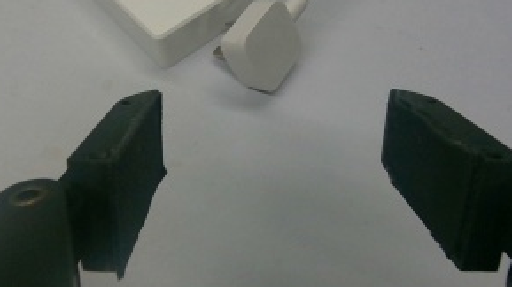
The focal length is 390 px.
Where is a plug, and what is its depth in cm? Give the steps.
Pixel: (259, 50)
Opposite edges: (238, 77), (289, 14)
Span in pixels = √((289 − 238)² + (77 − 14)²) = 81 px
True span ≈ 4.0 cm
Depth = focal length × true span ÷ span in pixels = 390 × 4.0 ÷ 81 = 19.3 cm
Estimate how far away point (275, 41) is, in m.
0.185
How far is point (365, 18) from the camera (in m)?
0.227
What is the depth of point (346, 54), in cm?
21.3
